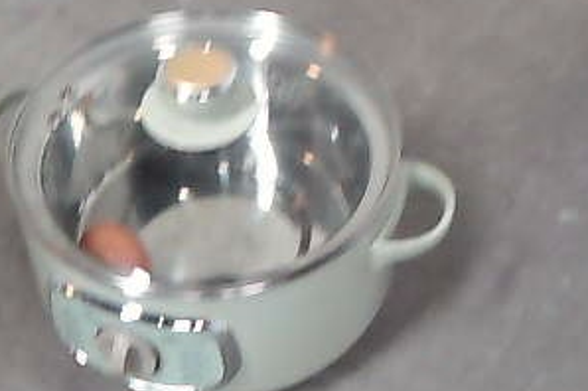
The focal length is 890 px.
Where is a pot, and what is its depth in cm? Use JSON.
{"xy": [210, 178], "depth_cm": 64.7}
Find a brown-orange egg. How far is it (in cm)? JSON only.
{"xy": [113, 243], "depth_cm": 56.1}
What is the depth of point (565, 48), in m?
0.761
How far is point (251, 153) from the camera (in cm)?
62.3
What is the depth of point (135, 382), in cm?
53.2
